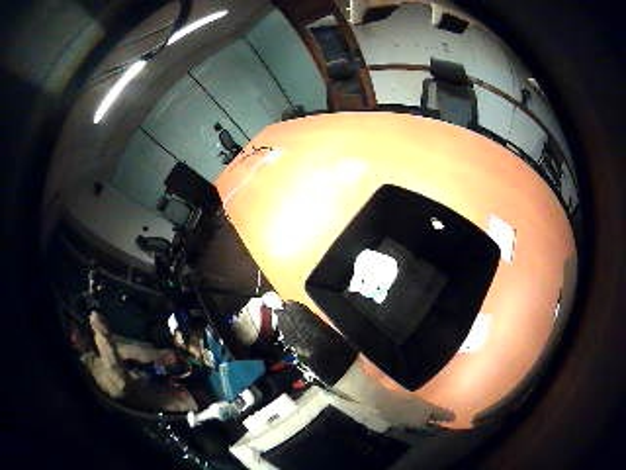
[INFO] foreground pick, pixel (423,306) vs pixel (372,343): Pixel (372,343)
[INFO] camera range to pixel (411,265): 0.43 metres
[INFO] camera depth of pixel (229,230): 2.48 metres
[INFO] pixel (300,198) observed depth: 0.81 metres
[INFO] lens-to-pixel (400,206) distance: 0.32 metres
[INFO] pixel (337,277) depth from viewpoint: 0.38 metres
[INFO] point-to-point distance pixel (423,306)–pixel (337,277): 0.31 metres
